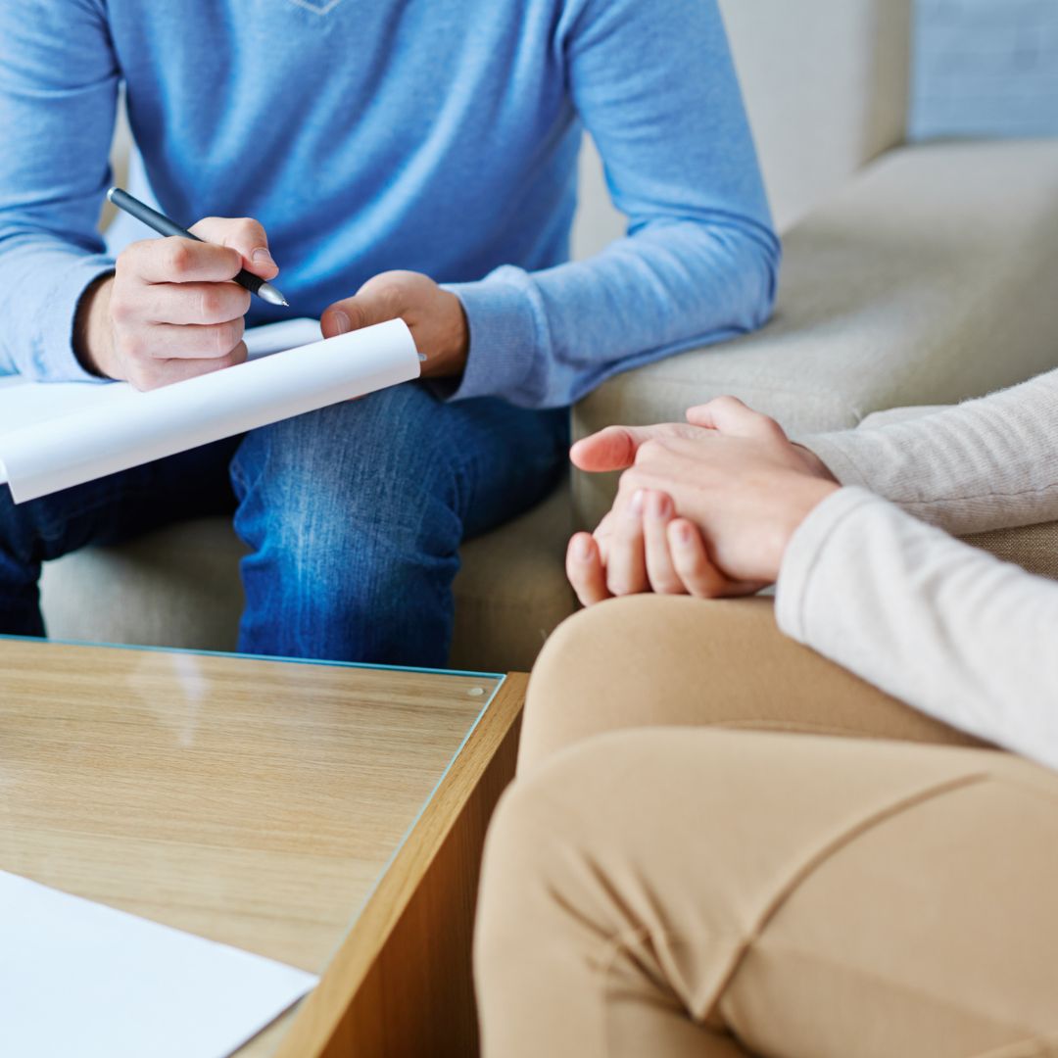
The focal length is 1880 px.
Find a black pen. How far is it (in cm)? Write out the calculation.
Location: (183, 234)
Endpoints: (107, 192), (287, 304)
Size in pixels = √((287 - 107)² + (304 - 192)²) = 212 px
True size ≈ 13.3 cm
Depth = focal length · true size / size in pixels = 1880 · 13.3 / 212 = 117.9 cm
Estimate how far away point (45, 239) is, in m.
1.362
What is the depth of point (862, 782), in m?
0.823
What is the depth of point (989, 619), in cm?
85.7
